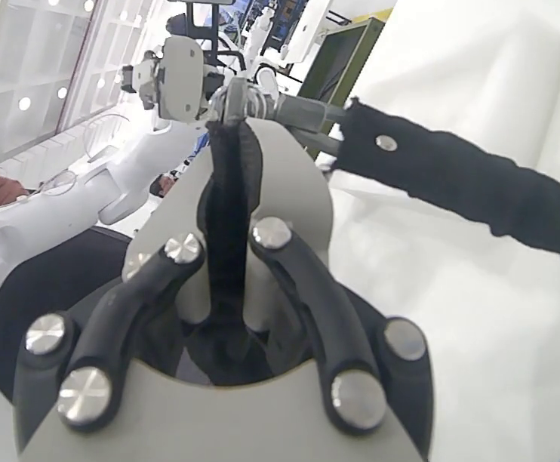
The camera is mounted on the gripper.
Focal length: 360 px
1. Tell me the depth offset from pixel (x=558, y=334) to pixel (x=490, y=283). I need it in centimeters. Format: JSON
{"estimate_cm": 5.0}
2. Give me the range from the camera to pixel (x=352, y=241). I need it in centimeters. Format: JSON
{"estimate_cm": 46.9}
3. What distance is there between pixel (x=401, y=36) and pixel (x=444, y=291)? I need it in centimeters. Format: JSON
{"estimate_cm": 39.6}
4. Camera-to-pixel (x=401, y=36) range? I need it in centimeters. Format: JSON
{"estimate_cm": 52.3}
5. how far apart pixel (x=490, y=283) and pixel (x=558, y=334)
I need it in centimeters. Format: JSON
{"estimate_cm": 5.5}
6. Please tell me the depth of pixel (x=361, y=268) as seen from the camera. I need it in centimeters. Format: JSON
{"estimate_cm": 43.4}
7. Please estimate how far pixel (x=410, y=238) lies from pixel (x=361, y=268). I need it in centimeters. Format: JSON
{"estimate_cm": 7.8}
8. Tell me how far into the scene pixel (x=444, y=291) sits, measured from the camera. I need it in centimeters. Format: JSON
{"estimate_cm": 31.8}
